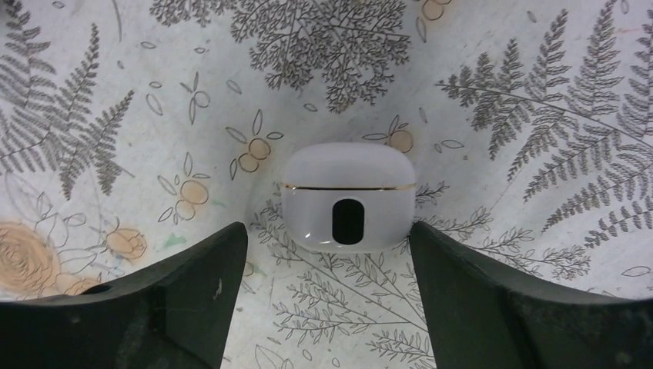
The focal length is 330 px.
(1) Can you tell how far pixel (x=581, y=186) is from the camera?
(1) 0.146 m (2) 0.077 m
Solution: (1) 0.146 m
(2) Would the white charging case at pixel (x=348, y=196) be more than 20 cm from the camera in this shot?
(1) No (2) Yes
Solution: (1) No
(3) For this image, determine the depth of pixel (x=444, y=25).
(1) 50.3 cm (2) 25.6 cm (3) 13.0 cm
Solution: (3) 13.0 cm
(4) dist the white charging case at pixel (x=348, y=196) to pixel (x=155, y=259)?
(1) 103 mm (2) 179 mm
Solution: (1) 103 mm
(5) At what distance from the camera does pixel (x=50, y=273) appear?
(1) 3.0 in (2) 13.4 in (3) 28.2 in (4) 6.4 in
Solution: (4) 6.4 in
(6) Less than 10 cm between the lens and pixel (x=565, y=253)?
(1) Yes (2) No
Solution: (2) No
